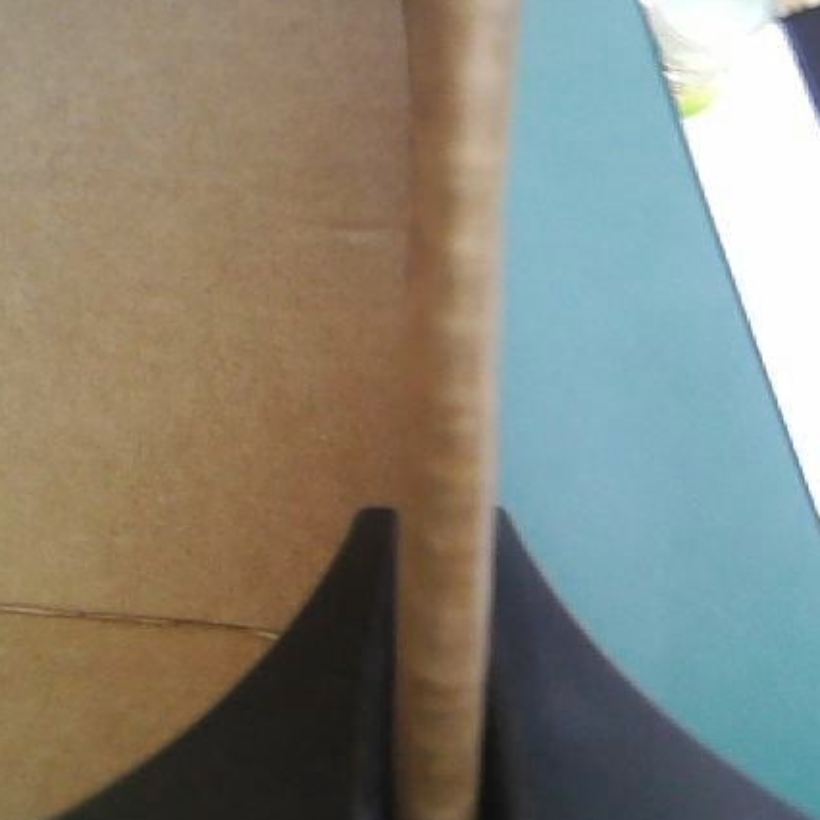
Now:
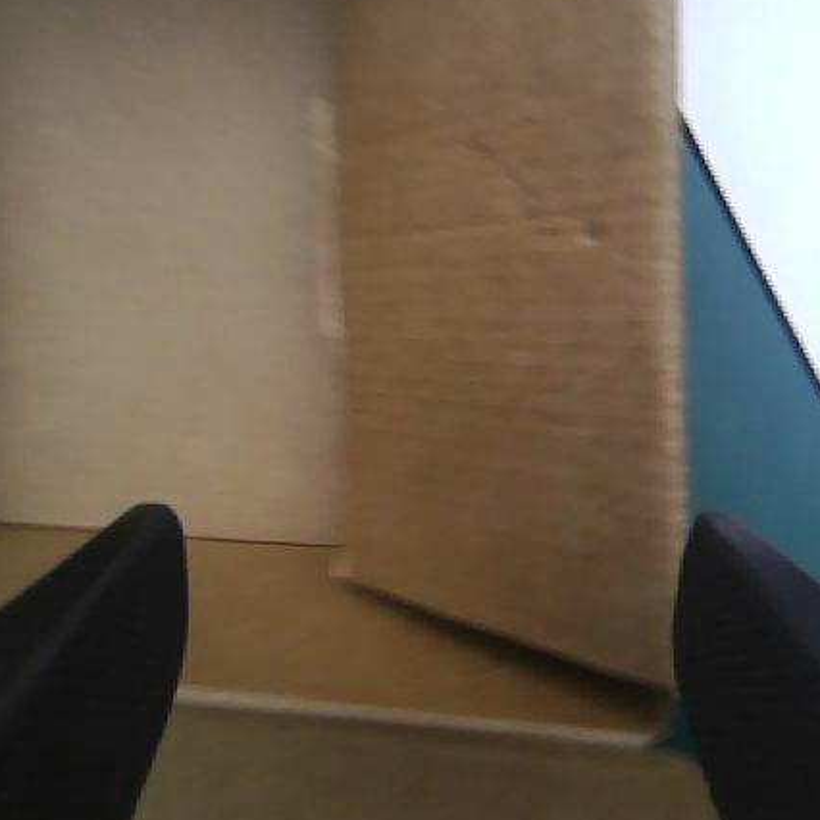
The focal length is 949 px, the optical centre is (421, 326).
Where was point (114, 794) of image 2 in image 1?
on the gripper
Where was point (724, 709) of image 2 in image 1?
on the gripper
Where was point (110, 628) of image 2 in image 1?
on the gripper
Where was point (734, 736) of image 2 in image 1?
on the gripper
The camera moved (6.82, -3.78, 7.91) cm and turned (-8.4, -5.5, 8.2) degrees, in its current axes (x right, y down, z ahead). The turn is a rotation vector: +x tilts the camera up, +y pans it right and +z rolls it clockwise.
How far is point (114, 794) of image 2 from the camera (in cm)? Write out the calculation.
In image 1: it moves with the camera, so can't triangulate
Depth: about 9.9 cm
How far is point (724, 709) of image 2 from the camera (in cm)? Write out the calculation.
In image 1: it moves with the camera, so can't triangulate
Depth: about 10.5 cm
